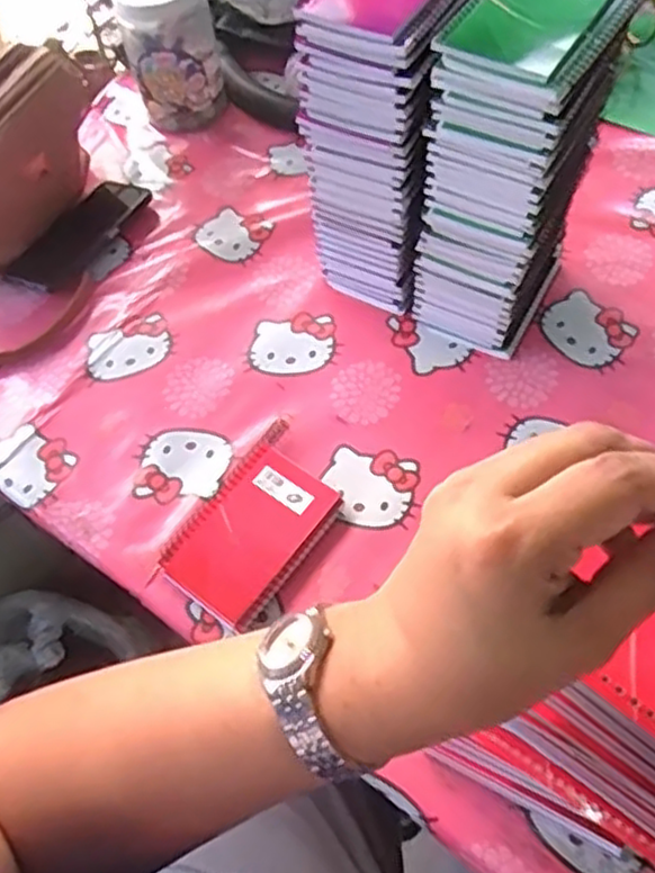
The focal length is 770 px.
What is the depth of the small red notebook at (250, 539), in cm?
61.9
